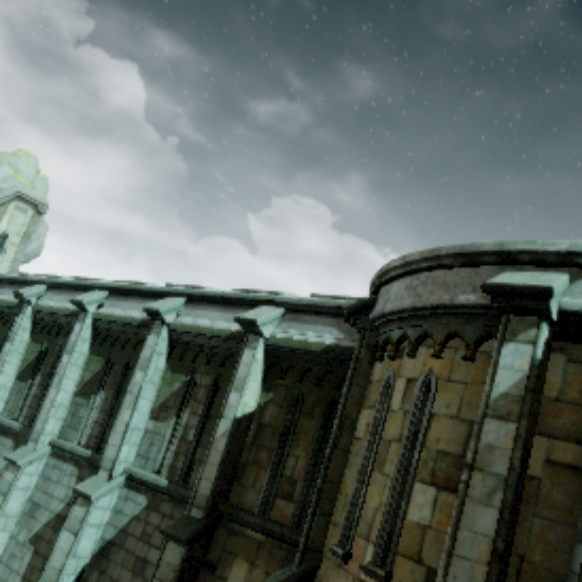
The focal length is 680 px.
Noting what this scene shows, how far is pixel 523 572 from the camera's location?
6.78 meters

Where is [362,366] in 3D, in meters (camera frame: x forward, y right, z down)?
(10.83, 1.20, 1.23)

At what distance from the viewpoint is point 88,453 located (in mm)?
18095

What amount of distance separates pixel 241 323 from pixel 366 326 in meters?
4.74

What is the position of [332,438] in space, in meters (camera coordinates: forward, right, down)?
(10.55, 0.71, 2.32)

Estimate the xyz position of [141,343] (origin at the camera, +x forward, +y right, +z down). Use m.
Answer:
(18.68, -3.74, 1.41)

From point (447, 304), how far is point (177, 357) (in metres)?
10.1

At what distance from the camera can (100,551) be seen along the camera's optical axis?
639 inches

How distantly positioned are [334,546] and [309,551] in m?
1.13

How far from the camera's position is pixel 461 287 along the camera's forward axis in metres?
8.44

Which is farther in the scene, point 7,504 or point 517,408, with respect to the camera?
point 7,504

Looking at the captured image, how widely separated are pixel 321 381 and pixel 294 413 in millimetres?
949

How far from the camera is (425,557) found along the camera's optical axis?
769 centimetres

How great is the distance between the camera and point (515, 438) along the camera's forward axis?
7023 mm

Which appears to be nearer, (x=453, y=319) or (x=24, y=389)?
(x=453, y=319)

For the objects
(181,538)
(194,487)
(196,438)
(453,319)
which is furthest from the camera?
(196,438)

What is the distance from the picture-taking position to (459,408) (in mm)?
8078

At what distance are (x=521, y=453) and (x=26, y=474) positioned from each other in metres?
15.6

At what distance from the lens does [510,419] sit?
716 cm

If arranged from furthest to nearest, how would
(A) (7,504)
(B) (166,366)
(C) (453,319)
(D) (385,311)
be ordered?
1. (A) (7,504)
2. (B) (166,366)
3. (D) (385,311)
4. (C) (453,319)

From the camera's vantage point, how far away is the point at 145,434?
1709cm

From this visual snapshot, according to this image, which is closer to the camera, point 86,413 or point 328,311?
point 328,311

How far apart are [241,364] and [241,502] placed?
113 inches
